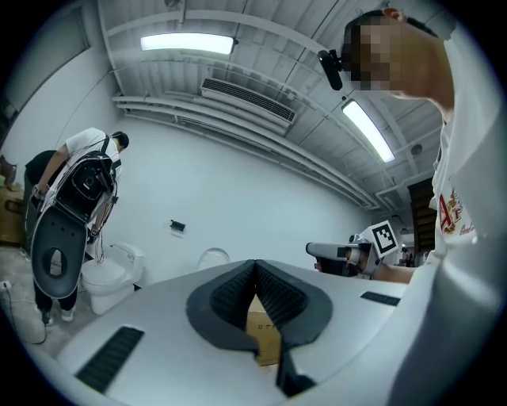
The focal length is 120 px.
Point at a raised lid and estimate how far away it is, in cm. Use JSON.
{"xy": [211, 258], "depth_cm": 119.7}
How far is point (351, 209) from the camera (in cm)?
243.8
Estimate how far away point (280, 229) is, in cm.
174.5
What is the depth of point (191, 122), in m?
1.612
